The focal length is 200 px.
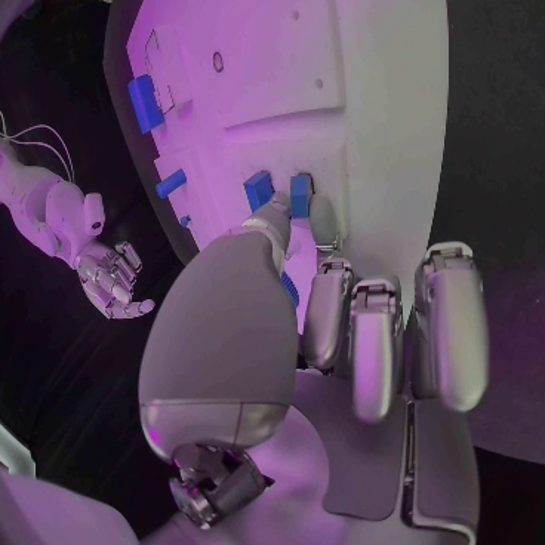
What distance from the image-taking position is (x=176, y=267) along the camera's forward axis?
1153 mm

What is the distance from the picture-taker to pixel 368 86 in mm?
72

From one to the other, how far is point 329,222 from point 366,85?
6.7 cm

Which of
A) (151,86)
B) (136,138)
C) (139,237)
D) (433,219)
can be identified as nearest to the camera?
(433,219)

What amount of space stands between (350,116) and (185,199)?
245mm

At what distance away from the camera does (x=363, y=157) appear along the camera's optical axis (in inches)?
3.72

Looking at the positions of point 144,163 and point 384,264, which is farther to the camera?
point 144,163

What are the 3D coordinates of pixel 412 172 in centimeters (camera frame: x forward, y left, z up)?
(8.0, -7.1, 4.1)

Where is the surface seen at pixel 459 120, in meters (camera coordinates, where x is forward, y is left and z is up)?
(0.052, -0.083, 0.055)

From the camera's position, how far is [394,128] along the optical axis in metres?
0.075

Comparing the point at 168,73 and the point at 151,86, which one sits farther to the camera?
the point at 151,86

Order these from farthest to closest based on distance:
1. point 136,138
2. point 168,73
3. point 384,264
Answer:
point 136,138
point 168,73
point 384,264

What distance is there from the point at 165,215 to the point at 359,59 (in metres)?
0.537

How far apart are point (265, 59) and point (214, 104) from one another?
0.215 ft

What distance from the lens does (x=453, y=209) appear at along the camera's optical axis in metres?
0.076

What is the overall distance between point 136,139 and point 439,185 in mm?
550

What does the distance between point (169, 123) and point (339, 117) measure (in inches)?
9.33

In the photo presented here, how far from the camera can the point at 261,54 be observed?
3.54 inches

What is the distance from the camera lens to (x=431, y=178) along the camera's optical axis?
0.075 metres

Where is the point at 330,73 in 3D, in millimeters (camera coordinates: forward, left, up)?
(74, -26, 77)

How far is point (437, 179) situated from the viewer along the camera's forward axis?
73mm

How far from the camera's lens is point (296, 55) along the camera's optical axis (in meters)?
0.079
